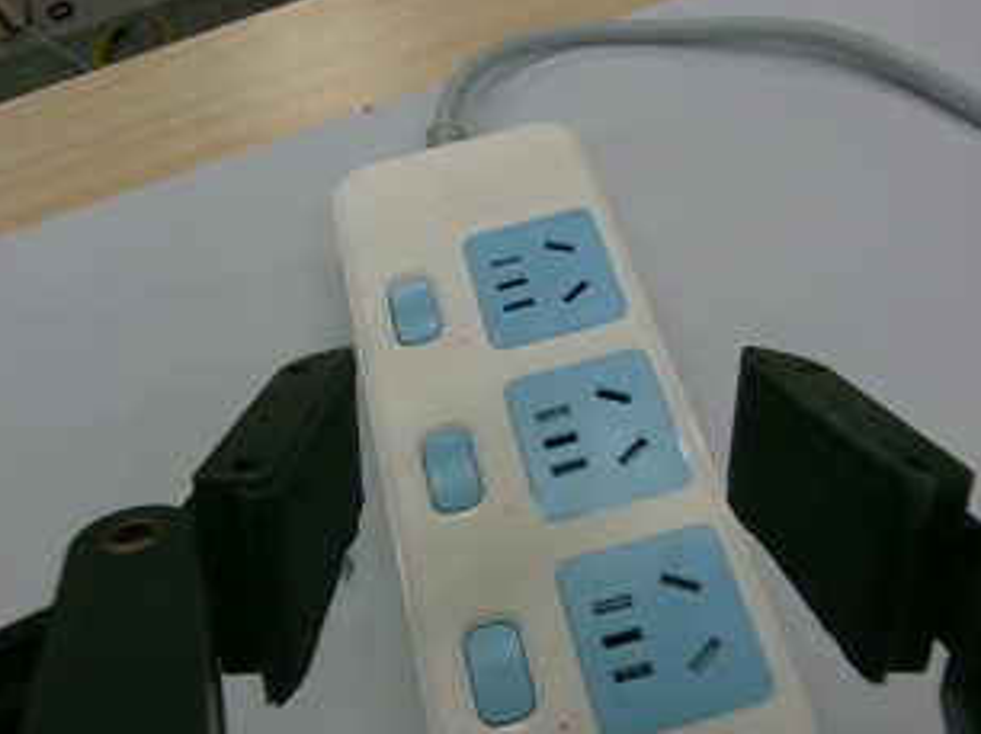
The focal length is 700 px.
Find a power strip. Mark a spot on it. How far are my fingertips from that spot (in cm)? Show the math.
Where the fingertips would meet: at (549, 396), depth ≈ 11.4 cm
Power strip: at (591, 620), depth ≈ 13.7 cm
Forward = object depth - fingertip depth = 13.7 - 11.4 = 2.3 cm
Right of the fingertips ≈ 1.0 cm
Down from the fingertips ≈ 4.6 cm
Total distance = sqrt(forward^2 + right^2 + down^2) = sqrt(2.3^2 + 1.0^2 + 4.6^2) = 5.2 cm
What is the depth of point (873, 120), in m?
0.22
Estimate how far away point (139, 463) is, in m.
0.19
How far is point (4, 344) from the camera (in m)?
0.21
